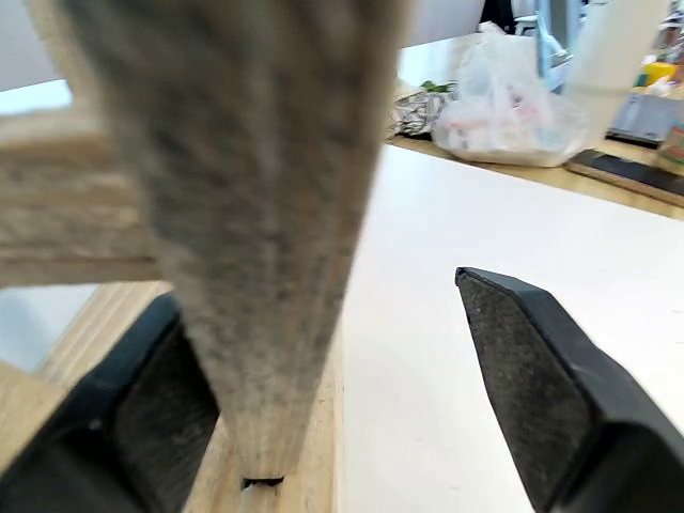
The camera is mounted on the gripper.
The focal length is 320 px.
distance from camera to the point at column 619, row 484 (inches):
1.9
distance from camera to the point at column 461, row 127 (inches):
17.0
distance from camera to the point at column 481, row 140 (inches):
16.1
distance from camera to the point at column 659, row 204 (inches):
14.5
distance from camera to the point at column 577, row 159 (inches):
16.8
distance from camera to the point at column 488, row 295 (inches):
3.2
